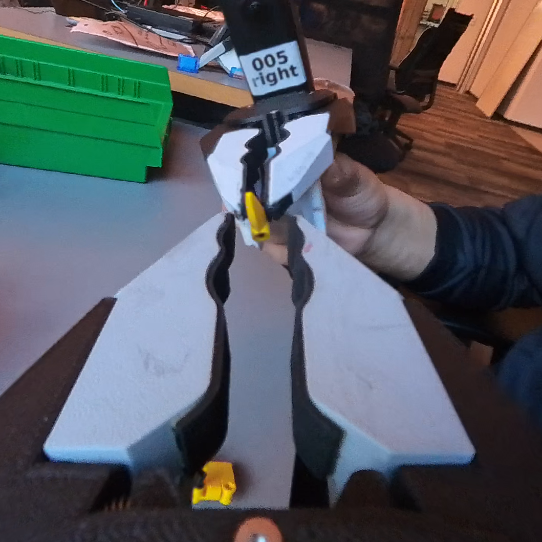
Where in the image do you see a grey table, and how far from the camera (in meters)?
(38,271), 0.337 meters

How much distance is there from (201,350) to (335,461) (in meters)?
0.03

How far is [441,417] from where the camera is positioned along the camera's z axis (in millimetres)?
70

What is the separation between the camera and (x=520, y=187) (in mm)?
3327

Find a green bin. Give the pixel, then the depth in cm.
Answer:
(21,106), 42.6 cm

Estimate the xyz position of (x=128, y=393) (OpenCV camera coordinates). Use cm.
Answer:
(-2.5, 2.1, 7.3)

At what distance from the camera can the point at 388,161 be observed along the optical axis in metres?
1.59

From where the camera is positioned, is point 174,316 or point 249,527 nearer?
point 249,527

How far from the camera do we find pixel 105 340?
0.08 metres

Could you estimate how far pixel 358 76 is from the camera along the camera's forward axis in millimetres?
1832

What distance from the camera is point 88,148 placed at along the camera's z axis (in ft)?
1.53

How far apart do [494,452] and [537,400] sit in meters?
0.24

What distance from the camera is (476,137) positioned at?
14.757ft

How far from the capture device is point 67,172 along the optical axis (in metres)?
0.48

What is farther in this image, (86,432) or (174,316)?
(174,316)

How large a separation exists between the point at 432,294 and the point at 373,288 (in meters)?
0.33

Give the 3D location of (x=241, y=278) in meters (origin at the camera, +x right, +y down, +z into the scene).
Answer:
(-0.029, 0.006, 0.389)

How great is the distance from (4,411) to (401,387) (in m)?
0.07
